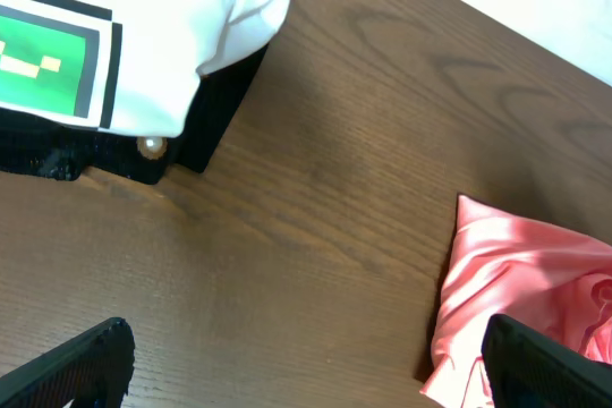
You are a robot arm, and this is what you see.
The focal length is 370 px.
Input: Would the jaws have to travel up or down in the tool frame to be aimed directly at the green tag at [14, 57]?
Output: up
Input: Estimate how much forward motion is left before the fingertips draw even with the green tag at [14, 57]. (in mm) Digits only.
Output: 142
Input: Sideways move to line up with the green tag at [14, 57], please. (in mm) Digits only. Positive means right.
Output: -155
